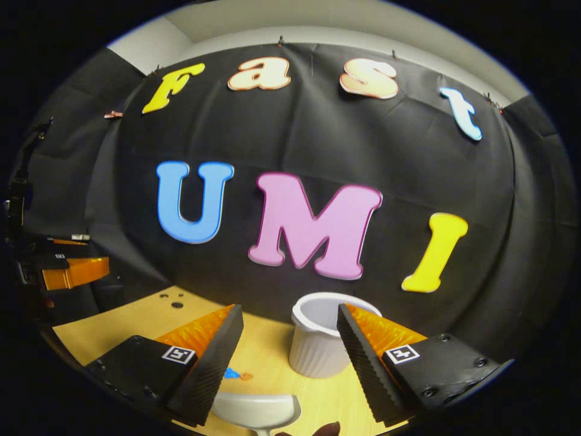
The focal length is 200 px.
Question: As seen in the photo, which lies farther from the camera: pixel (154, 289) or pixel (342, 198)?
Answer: Pixel (154, 289).

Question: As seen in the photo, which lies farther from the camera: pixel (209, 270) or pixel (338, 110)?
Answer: Pixel (209, 270).

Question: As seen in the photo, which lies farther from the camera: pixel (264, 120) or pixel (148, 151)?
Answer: Pixel (148, 151).

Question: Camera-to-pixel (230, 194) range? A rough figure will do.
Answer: 24 inches.

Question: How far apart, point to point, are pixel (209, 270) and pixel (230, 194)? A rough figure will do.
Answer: 14 inches.

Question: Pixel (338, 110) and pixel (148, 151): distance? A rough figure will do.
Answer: 30 inches.

